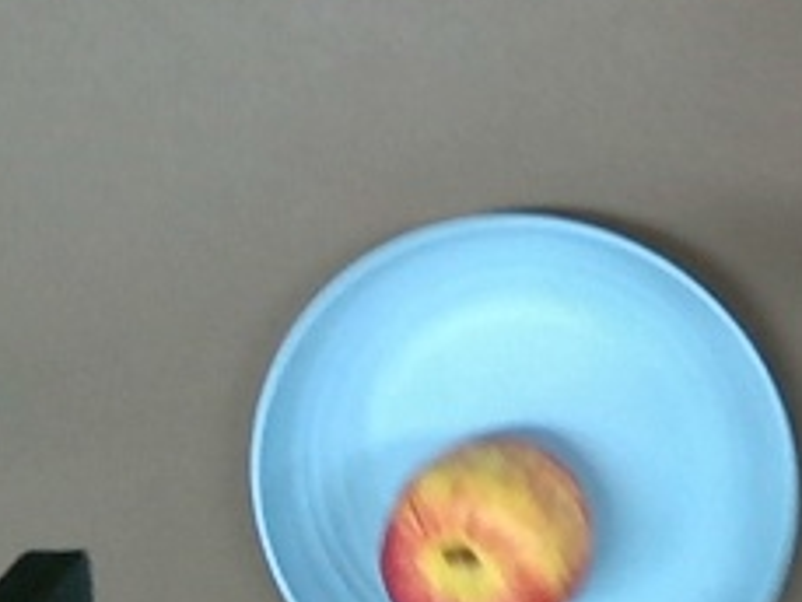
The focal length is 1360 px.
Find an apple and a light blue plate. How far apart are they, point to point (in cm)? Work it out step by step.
Apple: pixel (488, 537), depth ≈ 45.4 cm
Light blue plate: pixel (544, 327), depth ≈ 50.5 cm
Difference in the image plane ≈ 6.5 cm
Depth difference = 50.5 - 45.4 = 5.1 cm
Straight-line distance = √(difference in the image plane² + depth difference²) = √(6.5² + 5.1²) = 8.3 cm
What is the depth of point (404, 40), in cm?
50.5
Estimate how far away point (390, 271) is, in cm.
49.7
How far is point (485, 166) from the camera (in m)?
0.51
